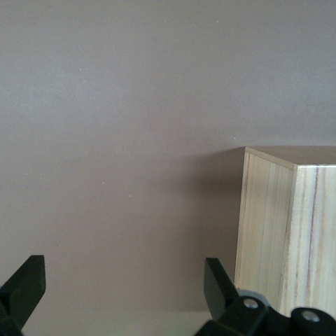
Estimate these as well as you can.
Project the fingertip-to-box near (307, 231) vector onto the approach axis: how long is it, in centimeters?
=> about 23.6 centimeters
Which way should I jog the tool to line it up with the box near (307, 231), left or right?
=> right
